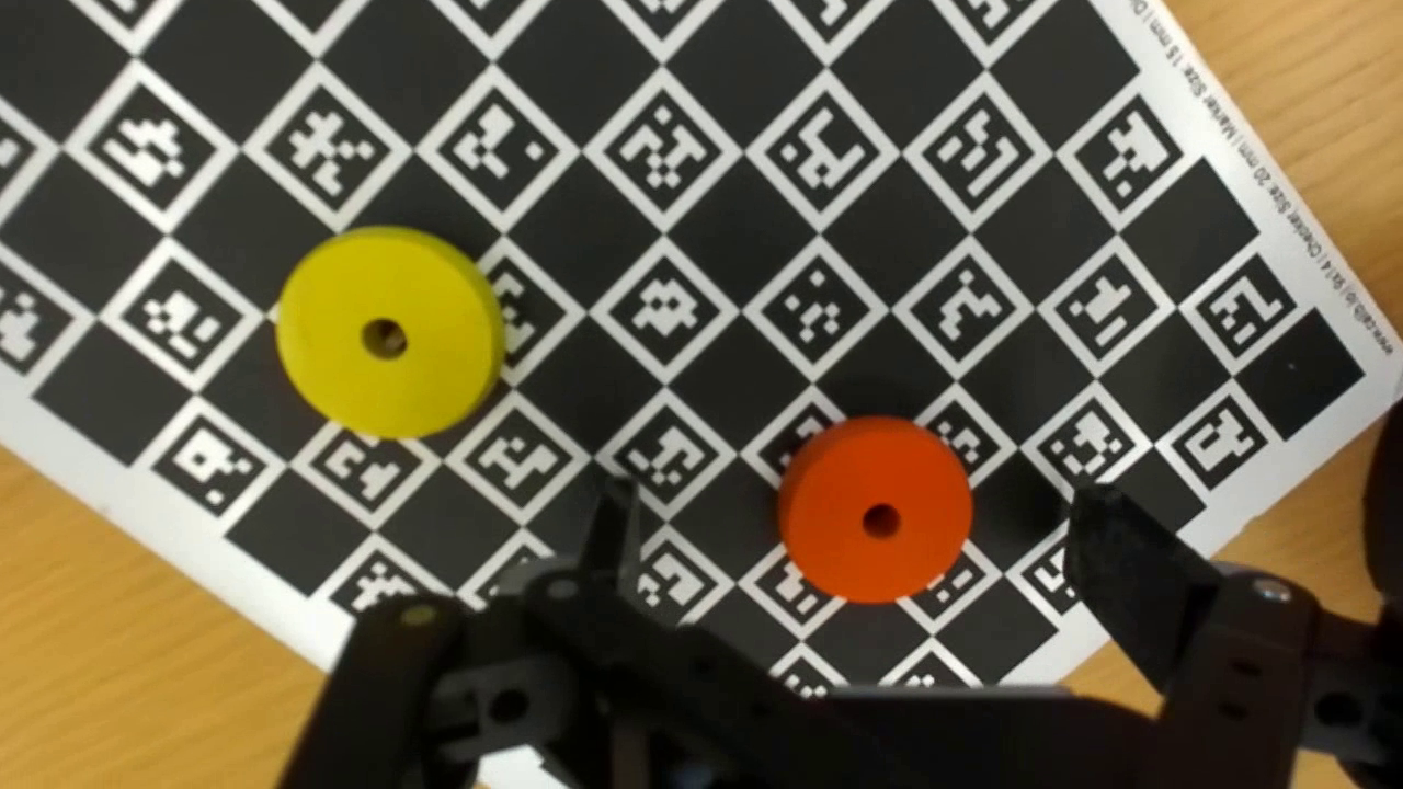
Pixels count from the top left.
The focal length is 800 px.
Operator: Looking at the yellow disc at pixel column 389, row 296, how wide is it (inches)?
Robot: Close to 1.5in.
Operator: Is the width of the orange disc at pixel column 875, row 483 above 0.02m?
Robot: Yep.
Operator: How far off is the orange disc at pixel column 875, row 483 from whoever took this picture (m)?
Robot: Its depth is about 0.149m.
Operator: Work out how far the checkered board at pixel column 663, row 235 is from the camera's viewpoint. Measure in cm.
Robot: I'd say 14.3cm.
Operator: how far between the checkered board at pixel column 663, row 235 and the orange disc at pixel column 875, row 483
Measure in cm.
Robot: 6.0cm
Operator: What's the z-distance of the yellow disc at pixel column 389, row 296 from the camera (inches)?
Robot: I'd say 5.2in.
